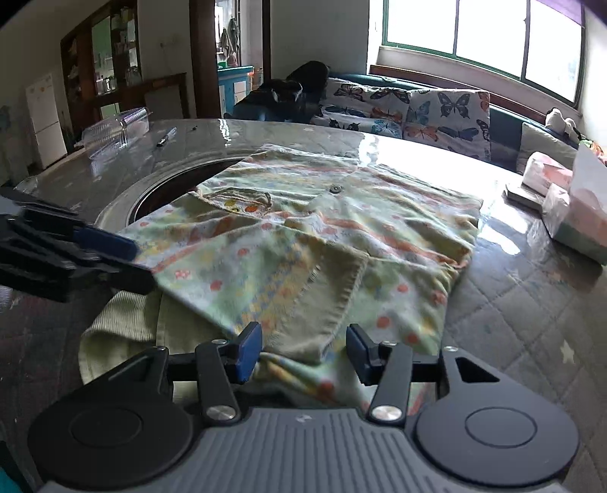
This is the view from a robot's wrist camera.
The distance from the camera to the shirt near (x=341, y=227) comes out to 262 mm.
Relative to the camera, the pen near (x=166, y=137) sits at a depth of 520 mm.
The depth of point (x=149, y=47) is 2038 mm.
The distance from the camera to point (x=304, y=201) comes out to 309 mm.
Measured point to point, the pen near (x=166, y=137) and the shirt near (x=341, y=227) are 484 mm apart.
